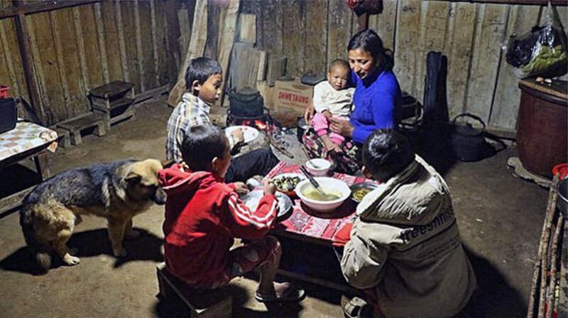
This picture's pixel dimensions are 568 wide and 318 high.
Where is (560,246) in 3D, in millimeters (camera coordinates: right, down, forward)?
(2073, 657, 3662)

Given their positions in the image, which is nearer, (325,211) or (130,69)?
(325,211)

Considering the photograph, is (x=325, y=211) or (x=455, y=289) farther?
(x=325, y=211)

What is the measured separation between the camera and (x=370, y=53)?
165 inches

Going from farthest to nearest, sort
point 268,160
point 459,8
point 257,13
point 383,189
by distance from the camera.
point 257,13 → point 459,8 → point 268,160 → point 383,189

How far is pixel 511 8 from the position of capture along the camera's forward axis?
575cm

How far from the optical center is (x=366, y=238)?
8.93 ft

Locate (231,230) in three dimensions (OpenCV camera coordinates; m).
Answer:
(-0.32, 0.43, 2.97)

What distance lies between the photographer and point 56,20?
20.8 feet

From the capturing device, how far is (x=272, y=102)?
23.7 feet

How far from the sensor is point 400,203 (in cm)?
261

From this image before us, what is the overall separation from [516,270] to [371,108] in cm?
182

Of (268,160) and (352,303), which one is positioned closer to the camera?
(352,303)

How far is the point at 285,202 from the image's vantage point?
360 cm

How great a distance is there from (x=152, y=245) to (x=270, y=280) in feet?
4.56

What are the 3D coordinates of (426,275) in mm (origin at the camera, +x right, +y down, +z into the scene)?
(809, 664, 2777)

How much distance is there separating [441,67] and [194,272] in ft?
14.9

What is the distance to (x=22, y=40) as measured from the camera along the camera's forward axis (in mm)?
5938

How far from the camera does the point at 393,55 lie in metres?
6.48

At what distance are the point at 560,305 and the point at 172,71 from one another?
682cm

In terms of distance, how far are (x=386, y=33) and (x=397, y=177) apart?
4202mm

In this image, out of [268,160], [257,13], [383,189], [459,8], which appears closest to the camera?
[383,189]

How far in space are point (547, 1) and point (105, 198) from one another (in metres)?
5.14
